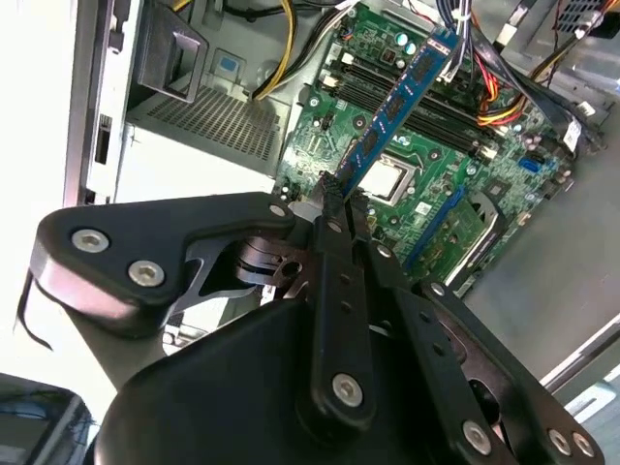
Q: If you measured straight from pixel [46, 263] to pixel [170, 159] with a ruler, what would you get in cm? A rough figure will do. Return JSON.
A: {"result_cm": 15}
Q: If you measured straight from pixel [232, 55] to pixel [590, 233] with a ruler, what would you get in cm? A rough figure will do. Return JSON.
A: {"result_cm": 33}
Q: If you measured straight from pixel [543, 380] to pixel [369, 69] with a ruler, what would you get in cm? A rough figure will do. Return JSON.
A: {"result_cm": 27}
